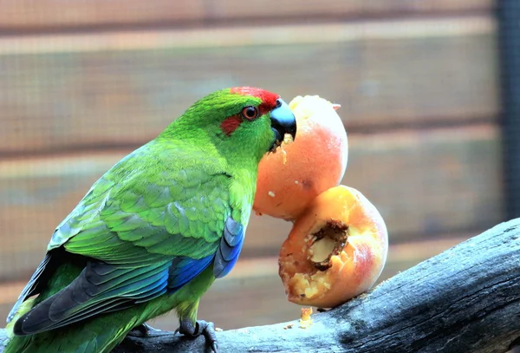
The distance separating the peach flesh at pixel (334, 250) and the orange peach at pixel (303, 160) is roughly 4.2 centimetres.
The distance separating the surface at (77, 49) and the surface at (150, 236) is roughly 23.2 centimetres.
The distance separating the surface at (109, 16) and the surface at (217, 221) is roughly 22.8 centimetres.
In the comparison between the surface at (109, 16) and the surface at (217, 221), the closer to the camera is the surface at (217, 221).
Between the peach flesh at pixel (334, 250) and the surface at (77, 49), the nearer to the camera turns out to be the peach flesh at pixel (334, 250).
